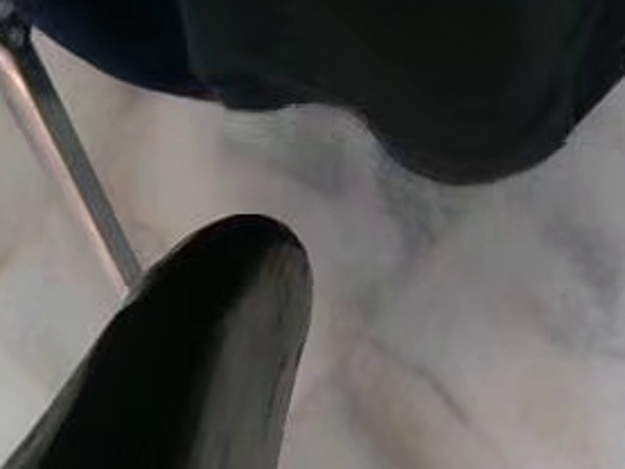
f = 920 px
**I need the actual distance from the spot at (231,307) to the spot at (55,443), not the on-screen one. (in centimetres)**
2.0 cm

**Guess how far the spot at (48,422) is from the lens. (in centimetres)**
6.8 cm

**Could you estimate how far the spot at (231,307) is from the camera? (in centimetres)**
8.0 cm

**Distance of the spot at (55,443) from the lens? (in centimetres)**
6.5 cm

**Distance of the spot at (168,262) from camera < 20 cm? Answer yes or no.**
Yes

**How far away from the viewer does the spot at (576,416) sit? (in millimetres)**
617 mm

